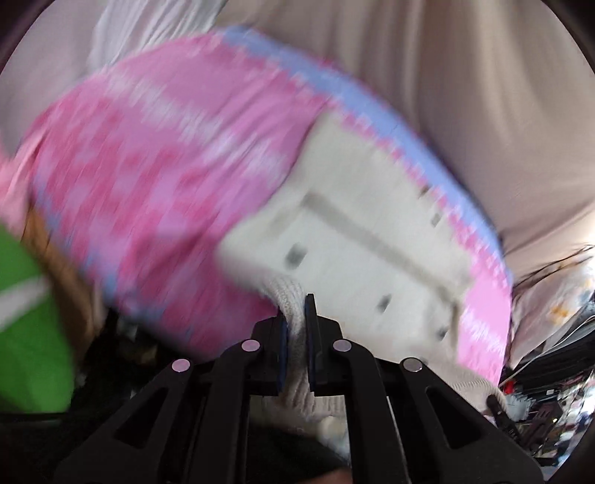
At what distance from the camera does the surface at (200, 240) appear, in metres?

0.252m.

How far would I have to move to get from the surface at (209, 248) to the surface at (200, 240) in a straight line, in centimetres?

1.5cm.

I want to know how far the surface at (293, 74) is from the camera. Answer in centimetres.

46.7cm.

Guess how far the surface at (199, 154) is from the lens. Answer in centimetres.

28.7cm.

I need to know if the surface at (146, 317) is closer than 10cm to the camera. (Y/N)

N.

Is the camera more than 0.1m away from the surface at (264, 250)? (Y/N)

Y.

